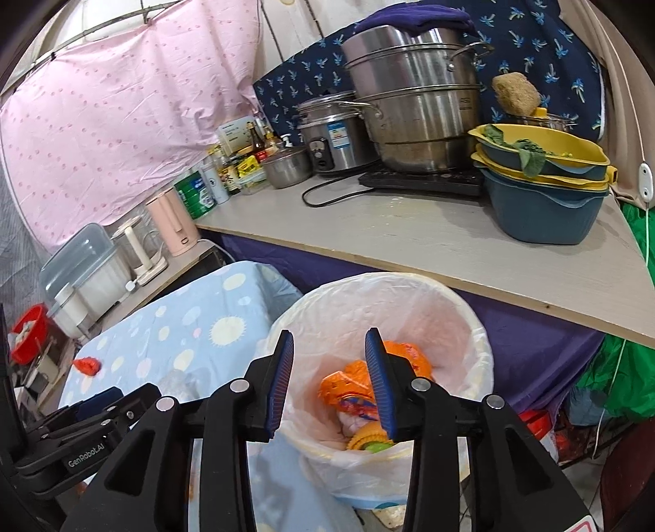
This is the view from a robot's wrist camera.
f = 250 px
(1) How far is pixel 299,66 to pixel 301,166, in millimeters? Leave out the unit.
Solution: 498
(2) How far away does pixel 181,331 sit from the point where this was shot, in millimeters? Leave out the unit.
Solution: 400
(3) Can you measure pixel 446,189 to pixel 298,433, in millimeters? Leave out the unit.
Solution: 447
(4) What's the distance from my viewpoint to pixel 301,166, in millimeters? Leave out the unit.
Solution: 805
(5) which is nearer, pixel 529,384 or pixel 298,433
Solution: pixel 298,433
(6) How far away does pixel 446,189 sit from the point where this was shot, in millimeters? Leave out the unit.
Solution: 418
(7) From where the camera sits, does pixel 520,240 lie nearer than pixel 299,66?
Solution: Yep.
(8) what's the real distance pixel 181,331 to pixel 529,384
Report lengths in millimeters. Leave out the unit.
Solution: 727
